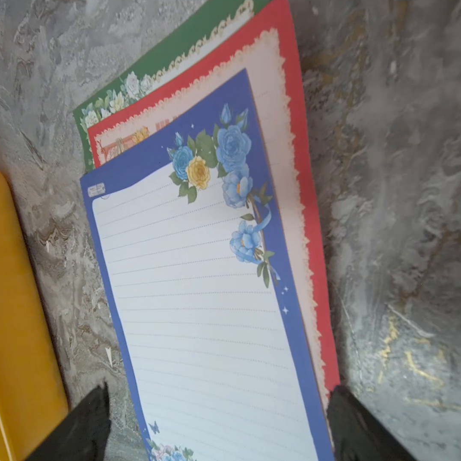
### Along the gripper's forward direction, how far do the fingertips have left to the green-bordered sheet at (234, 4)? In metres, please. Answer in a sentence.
Along the tool axis, the green-bordered sheet at (234, 4) sits beyond the tool tip by 0.096 m.

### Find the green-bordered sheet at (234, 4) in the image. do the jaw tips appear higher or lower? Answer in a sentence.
The jaw tips are lower in the image.

